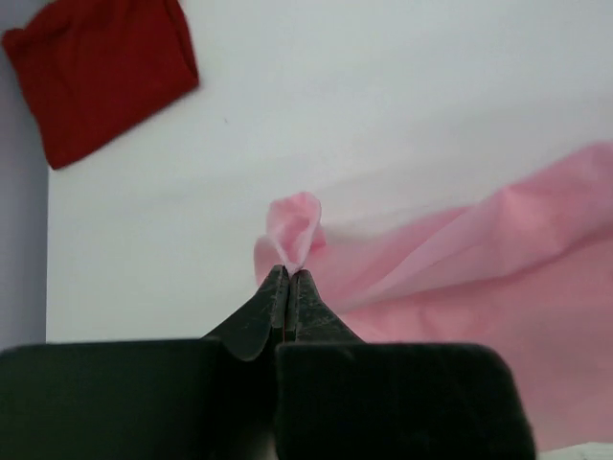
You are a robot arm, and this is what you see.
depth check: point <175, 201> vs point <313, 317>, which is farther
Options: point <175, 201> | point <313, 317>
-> point <175, 201>
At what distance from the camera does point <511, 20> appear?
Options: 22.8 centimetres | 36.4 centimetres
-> 36.4 centimetres
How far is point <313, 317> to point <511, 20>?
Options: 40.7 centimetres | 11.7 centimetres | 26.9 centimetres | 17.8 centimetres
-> 40.7 centimetres
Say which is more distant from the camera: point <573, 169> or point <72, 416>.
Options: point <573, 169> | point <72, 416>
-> point <573, 169>
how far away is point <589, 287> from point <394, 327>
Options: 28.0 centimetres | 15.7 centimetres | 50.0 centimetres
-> 15.7 centimetres
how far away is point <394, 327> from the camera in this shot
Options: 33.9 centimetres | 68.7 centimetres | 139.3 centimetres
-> 33.9 centimetres
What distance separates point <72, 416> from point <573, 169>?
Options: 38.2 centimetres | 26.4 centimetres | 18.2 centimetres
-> 38.2 centimetres
